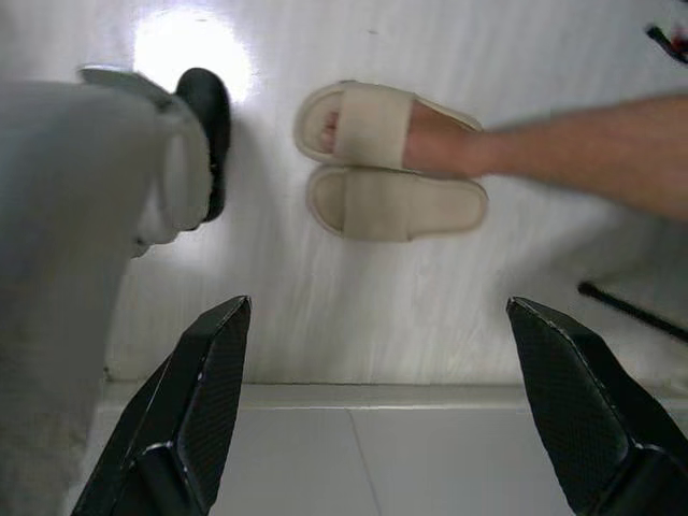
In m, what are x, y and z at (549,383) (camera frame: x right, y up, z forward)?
(0.044, -0.026, 0.091)

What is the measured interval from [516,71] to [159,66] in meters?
0.450

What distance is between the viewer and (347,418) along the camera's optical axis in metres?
0.652

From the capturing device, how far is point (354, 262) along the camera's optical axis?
639 millimetres

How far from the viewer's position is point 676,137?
1.292ft

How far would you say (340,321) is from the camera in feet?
2.186

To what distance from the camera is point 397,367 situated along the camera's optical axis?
707mm

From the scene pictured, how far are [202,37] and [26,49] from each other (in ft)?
0.661

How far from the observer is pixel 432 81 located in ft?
1.852

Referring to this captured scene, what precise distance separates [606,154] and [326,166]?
1.059 ft

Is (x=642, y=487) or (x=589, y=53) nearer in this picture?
(x=642, y=487)

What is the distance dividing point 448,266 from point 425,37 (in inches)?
12.39

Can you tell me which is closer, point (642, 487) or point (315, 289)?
point (642, 487)

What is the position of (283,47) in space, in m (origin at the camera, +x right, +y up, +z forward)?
(-0.069, 0.256, 0.538)

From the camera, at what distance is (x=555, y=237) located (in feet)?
2.168

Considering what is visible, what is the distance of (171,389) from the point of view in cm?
7.5

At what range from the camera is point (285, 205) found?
0.598 metres

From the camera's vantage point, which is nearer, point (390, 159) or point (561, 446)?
point (561, 446)

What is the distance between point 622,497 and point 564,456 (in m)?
0.013

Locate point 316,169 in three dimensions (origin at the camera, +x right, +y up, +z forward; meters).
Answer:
(-0.031, 0.116, 0.589)

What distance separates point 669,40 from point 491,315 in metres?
0.440
